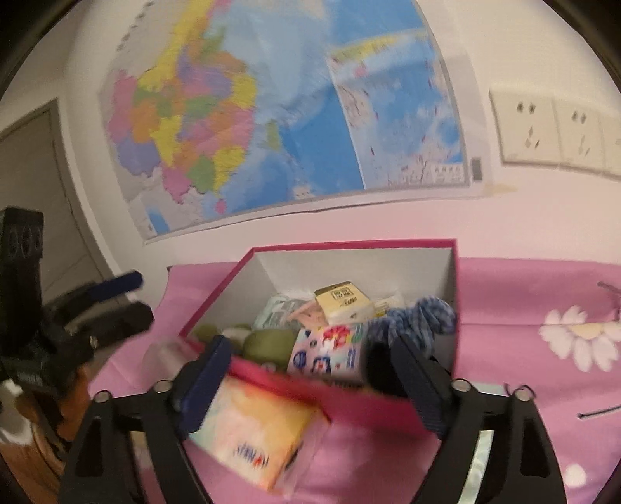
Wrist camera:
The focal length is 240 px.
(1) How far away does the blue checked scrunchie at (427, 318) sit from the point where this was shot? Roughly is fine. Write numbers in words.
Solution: one hundred forty-eight millimetres
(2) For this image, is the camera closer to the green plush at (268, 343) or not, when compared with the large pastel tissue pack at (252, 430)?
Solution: nope
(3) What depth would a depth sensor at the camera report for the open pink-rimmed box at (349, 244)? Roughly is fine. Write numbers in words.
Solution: two hundred seventy-seven millimetres
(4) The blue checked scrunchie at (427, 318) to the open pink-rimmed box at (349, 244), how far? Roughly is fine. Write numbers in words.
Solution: one hundred forty-eight millimetres
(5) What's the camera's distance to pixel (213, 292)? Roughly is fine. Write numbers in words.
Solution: two hundred ninety-four millimetres
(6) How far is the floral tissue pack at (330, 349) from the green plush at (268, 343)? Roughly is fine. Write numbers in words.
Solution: sixty-eight millimetres
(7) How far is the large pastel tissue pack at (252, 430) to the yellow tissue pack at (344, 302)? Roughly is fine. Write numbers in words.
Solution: one hundred sixty-one millimetres
